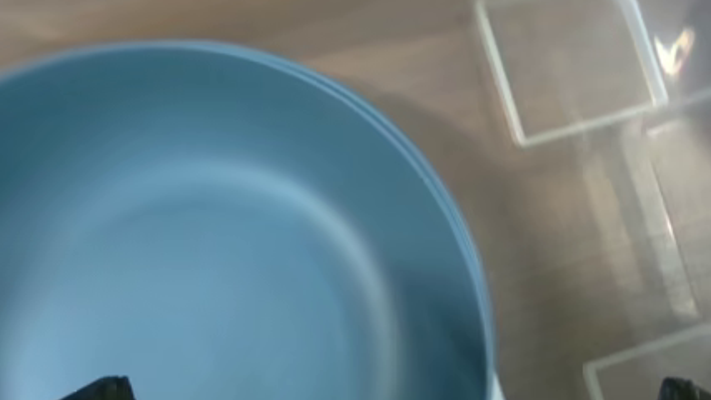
how far is point 473,22 from point 62,377 in real life
Give it in centimeters. 22.3 cm.
Estimate how far from the lens point 427,90 is. Give it in centimeters. 24.4 cm.
I need the actual distance from point 427,90 to point 427,155, not the on-screen one. Give it in centimeters. 3.0 cm.
Guess how far point 535,297 is from the lens. Give it in centimeters. 23.4 cm.
In this picture, how far from the camera is point 473,22, in centimeters? 24.7 cm.
is point 62,377 nearer to camera compared to point 54,47 Yes.
Please tell me the depth of point 503,330 as seen from the camera. Give it in centimeters. 23.2 cm.
